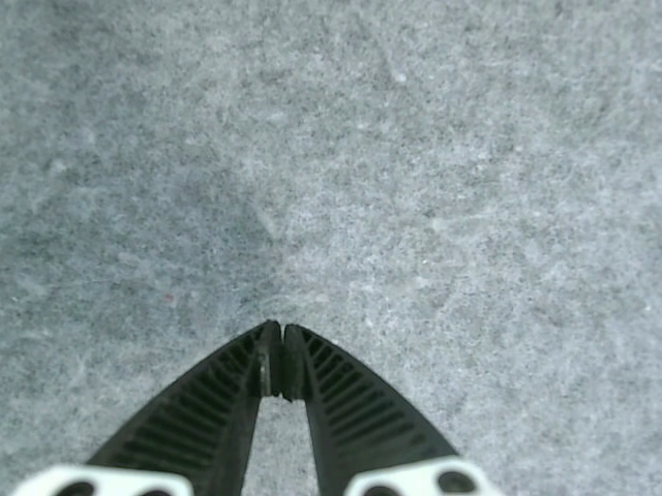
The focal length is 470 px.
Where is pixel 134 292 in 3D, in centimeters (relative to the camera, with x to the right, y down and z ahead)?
(-5.8, 1.6, 14.6)

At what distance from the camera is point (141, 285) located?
14.6 cm

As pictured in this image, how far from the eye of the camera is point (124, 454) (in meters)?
0.080

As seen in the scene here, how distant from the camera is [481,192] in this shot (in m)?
0.144

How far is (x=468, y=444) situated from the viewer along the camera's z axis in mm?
147

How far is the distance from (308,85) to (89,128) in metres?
0.068

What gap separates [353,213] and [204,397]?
71 millimetres

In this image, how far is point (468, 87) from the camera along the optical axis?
14.3cm

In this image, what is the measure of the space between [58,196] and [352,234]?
91 mm

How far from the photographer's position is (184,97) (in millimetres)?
144

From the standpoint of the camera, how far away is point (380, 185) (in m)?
0.144

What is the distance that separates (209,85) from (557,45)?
10.6 centimetres

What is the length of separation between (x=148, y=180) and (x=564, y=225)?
12.8 cm

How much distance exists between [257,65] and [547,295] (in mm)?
114

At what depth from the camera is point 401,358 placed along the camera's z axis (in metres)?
0.146

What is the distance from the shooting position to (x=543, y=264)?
0.476 feet

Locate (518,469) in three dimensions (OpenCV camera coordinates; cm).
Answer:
(6.1, 7.1, 14.8)

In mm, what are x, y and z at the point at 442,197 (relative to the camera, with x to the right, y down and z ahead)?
(36, -14, 145)
